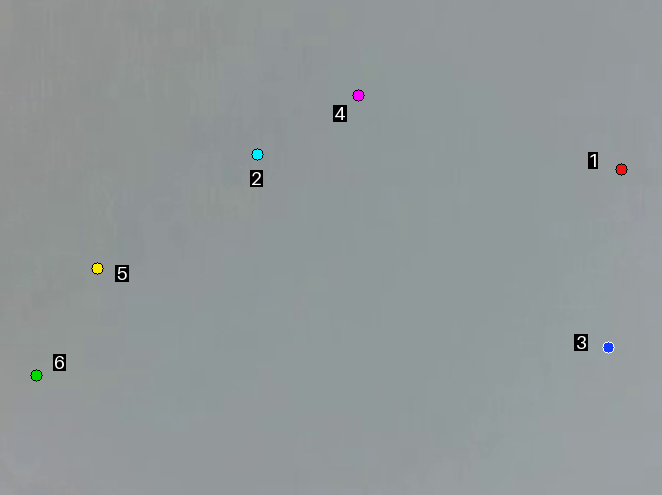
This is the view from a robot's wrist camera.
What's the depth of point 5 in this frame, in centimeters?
The z-distance from the camera to point 5 is 60.2 cm.

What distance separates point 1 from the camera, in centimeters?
In this image, the depth of point 1 is roughly 56.8 cm.

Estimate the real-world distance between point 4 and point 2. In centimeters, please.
distance from point 4 to point 2 is roughly 5.3 cm

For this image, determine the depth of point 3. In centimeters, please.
Measured from the camera, point 3 is 59.7 cm away.

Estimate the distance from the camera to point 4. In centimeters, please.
The picture puts point 4 at a depth of 57.3 cm.

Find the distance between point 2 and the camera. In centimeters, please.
The scene depth at point 2 is 58.8 cm.

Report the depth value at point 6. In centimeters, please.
The estimated depth of point 6 from the camera is 61.3 cm.

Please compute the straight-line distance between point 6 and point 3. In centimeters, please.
Between point 6 and point 3, the distance is 26.3 cm.

